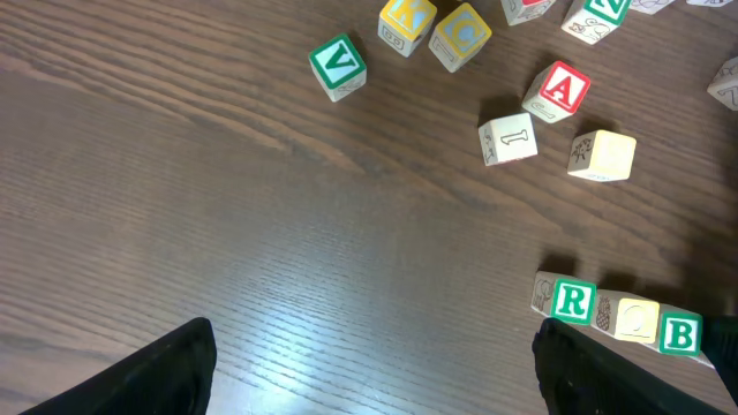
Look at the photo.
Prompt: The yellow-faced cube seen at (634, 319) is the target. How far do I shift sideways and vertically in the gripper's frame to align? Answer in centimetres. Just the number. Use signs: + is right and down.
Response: +18.7, +11.5

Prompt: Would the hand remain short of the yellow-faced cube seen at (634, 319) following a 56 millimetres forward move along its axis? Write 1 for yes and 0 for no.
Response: 1

